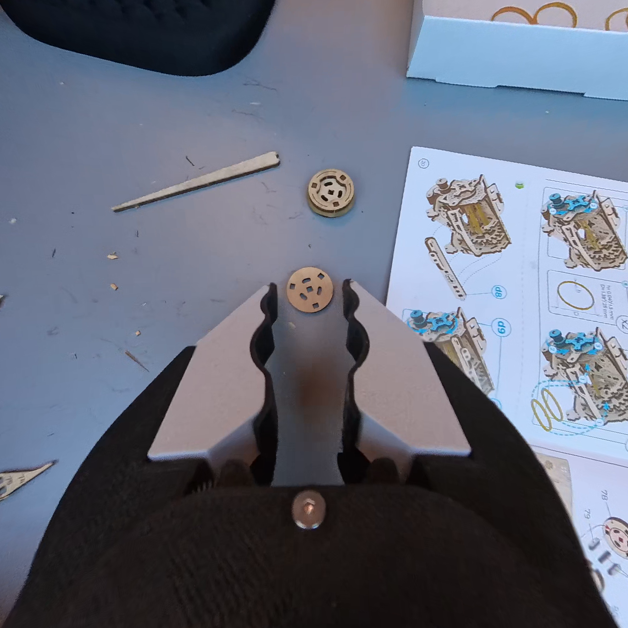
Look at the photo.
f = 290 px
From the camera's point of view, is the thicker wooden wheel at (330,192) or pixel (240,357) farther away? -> the thicker wooden wheel at (330,192)
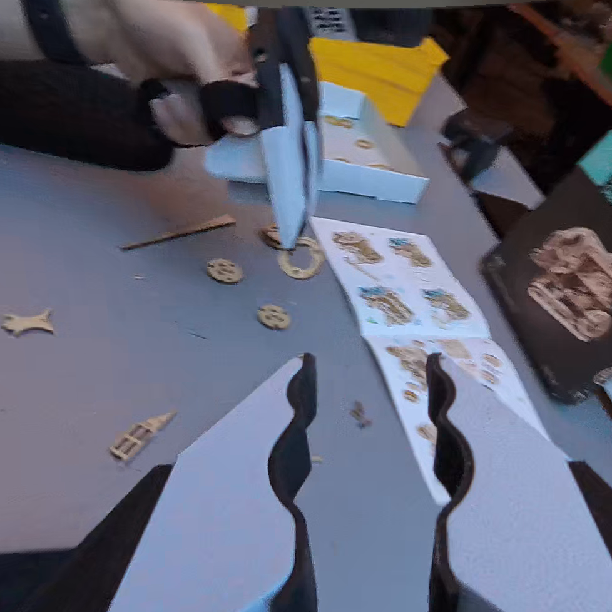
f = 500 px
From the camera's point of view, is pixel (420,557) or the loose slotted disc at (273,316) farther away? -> the loose slotted disc at (273,316)
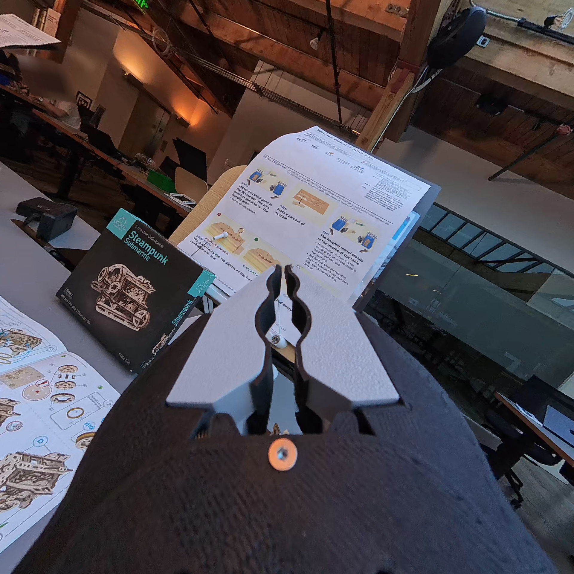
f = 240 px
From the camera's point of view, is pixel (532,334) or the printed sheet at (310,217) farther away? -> pixel (532,334)
